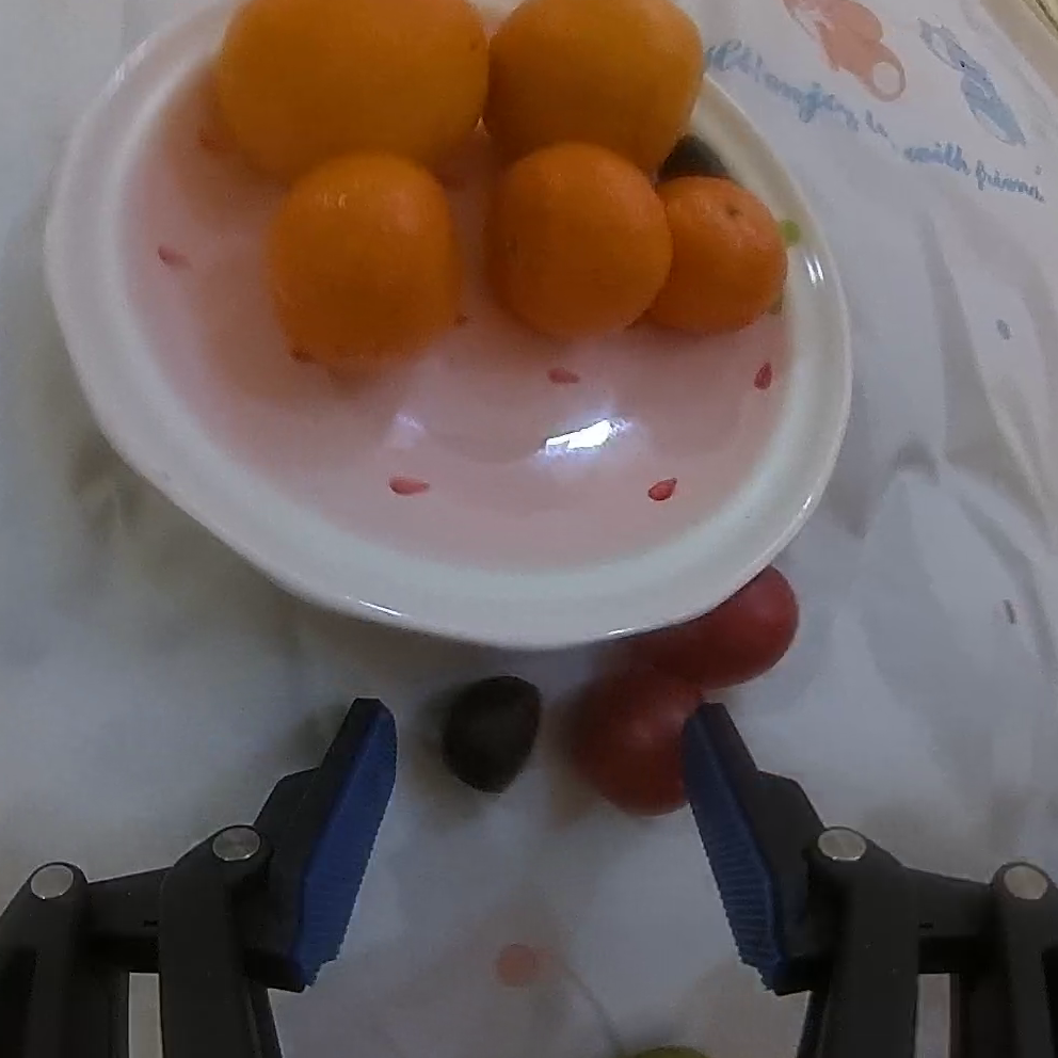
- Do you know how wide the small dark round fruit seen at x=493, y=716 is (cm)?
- 1.7 cm
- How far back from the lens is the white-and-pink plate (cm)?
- 14.0 cm
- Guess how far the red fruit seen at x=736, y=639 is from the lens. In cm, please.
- 13.7 cm
